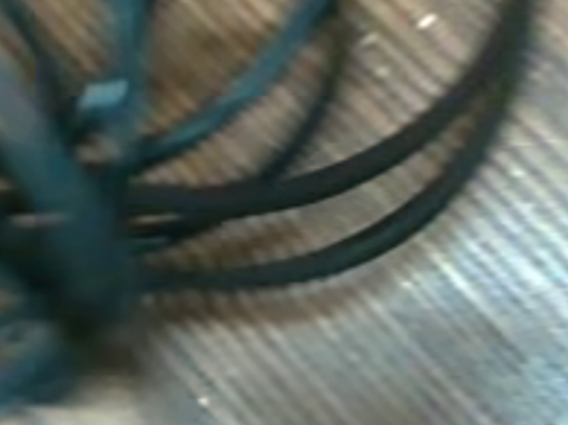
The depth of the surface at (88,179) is 17.0 cm.
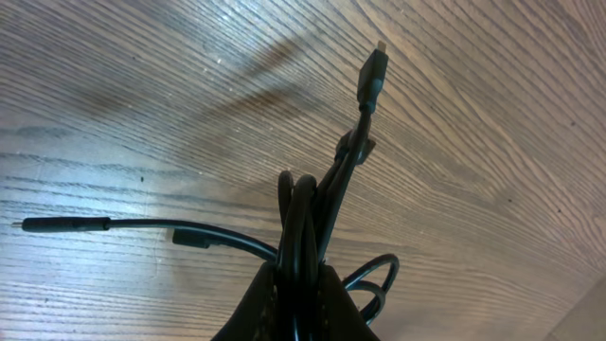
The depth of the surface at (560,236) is 49.5 cm.
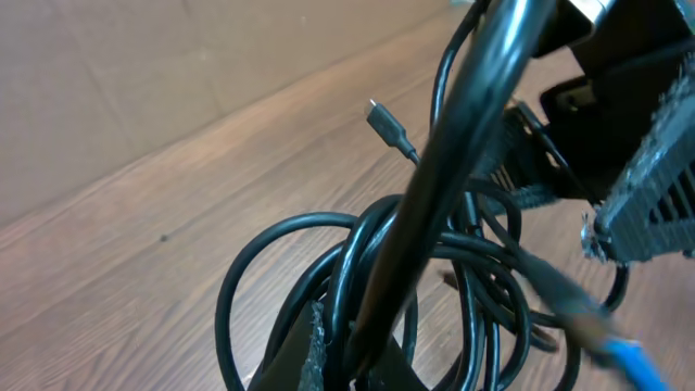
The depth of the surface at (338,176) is 52.1 cm.
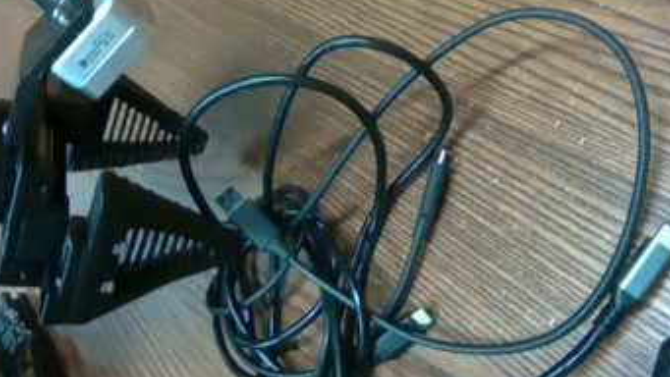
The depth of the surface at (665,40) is 23.1 cm.
